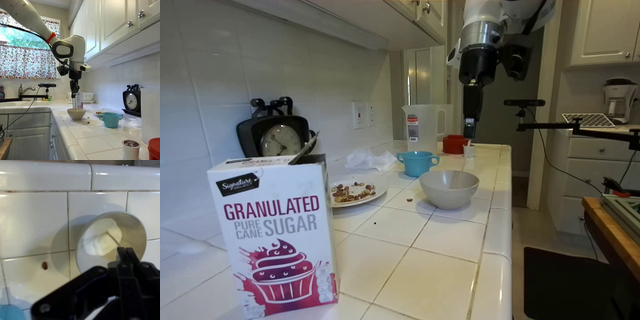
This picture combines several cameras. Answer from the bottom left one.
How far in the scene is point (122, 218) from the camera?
0.290 metres

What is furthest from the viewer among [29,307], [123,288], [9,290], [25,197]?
[29,307]

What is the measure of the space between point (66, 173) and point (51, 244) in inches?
4.68

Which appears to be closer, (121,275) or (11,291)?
(121,275)

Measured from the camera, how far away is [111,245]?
13.02 inches

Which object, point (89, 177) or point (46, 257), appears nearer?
point (89, 177)

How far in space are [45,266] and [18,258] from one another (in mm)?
47

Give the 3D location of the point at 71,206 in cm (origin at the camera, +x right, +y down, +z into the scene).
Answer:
(-1.4, -5.5, 28.1)

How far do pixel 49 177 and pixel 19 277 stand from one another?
6.86 inches

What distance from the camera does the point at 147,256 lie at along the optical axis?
0.367 meters

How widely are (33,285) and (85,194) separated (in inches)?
7.37

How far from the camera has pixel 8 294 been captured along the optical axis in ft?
1.004

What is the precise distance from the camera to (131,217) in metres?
0.276

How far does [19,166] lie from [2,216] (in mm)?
75

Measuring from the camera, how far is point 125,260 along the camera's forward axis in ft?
0.451

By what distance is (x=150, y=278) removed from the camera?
0.334 ft

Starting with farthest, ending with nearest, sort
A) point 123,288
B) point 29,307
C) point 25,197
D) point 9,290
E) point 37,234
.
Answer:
point 29,307 > point 9,290 > point 37,234 > point 25,197 > point 123,288

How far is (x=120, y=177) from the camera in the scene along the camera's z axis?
0.286m

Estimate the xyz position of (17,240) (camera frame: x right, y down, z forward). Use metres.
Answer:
(-0.098, 0.001, 0.277)

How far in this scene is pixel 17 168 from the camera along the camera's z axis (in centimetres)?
24.3

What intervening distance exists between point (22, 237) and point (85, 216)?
109 millimetres

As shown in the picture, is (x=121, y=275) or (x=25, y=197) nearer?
(x=121, y=275)

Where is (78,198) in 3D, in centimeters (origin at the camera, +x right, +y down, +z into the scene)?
(-0.2, -6.9, 27.9)
